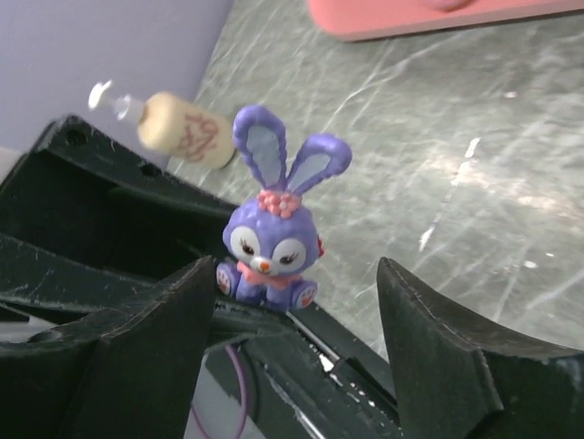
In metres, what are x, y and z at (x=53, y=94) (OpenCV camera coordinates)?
(-0.357, -0.188, 0.605)

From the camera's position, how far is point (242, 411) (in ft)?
1.49

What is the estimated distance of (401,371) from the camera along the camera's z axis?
108 mm

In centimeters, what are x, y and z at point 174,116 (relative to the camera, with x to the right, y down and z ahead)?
(-14.8, -13.0, 50.7)

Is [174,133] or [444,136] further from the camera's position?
[174,133]

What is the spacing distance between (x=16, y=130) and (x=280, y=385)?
1.733 feet

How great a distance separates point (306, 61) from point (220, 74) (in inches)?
7.79

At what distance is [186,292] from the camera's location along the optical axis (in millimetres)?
117

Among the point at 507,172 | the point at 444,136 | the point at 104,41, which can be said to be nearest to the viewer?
the point at 507,172

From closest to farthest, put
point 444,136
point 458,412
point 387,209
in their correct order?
point 458,412
point 444,136
point 387,209

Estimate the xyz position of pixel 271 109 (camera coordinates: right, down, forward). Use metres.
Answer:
(-0.027, -0.150, 0.540)

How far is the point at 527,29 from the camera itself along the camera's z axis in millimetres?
323

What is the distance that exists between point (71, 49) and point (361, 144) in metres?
0.47

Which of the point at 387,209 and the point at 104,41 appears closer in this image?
the point at 387,209

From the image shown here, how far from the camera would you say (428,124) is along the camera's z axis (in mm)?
372

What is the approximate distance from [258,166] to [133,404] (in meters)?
0.07

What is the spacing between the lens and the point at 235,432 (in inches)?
18.40

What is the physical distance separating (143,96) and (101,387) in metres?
0.69

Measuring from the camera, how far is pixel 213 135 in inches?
21.53

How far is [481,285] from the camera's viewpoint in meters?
0.31

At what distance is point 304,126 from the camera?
490 millimetres

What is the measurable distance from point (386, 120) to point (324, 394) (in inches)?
11.17
